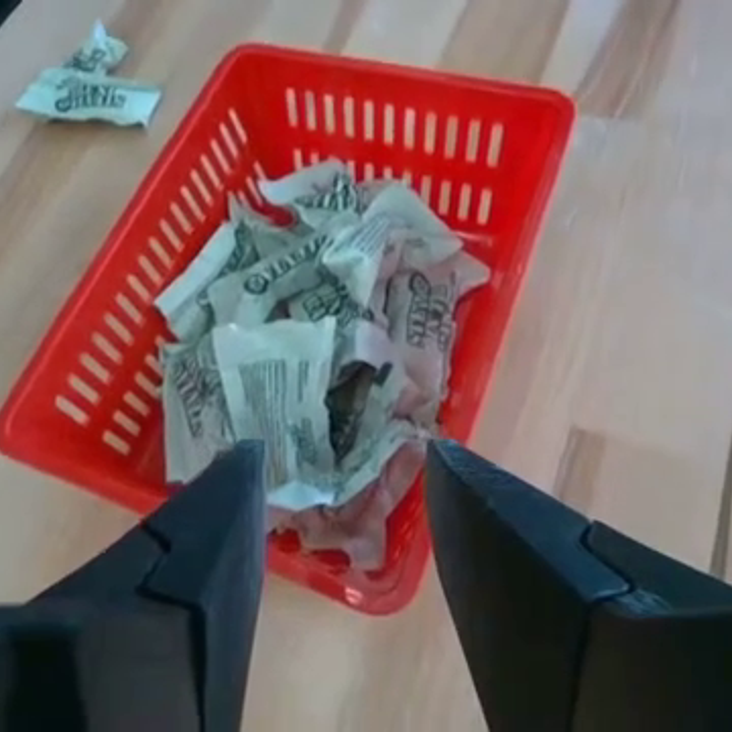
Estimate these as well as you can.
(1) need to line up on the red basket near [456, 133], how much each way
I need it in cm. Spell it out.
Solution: Four centimetres right, five centimetres up.
